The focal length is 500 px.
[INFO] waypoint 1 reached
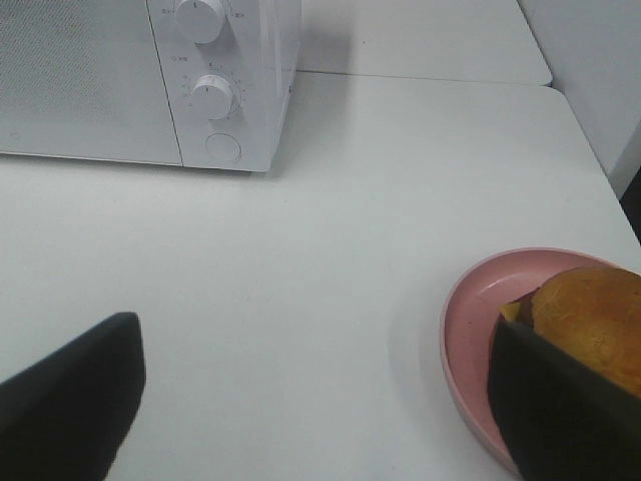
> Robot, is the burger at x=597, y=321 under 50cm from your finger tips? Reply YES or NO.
YES
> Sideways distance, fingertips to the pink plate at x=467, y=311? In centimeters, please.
right by 12.4
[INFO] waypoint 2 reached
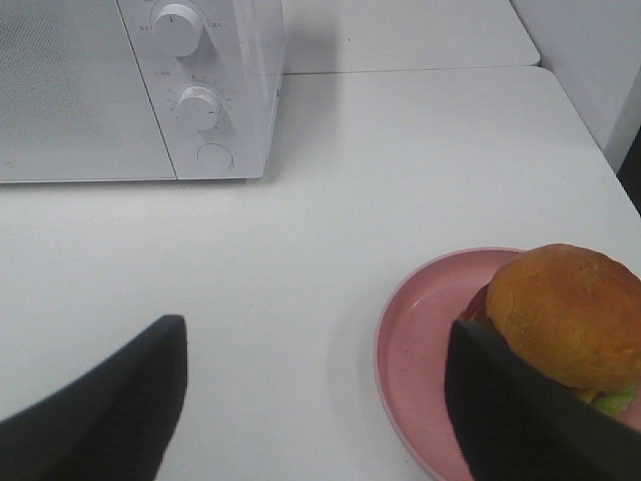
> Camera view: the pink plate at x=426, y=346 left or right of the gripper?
right
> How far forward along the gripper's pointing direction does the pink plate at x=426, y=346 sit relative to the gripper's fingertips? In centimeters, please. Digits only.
21.6
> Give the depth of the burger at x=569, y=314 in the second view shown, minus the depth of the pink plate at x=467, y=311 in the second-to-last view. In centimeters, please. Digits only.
-12.3
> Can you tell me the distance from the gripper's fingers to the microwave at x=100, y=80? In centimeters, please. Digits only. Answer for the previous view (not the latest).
42.8
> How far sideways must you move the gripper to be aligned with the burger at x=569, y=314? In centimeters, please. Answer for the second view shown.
right by 14.3
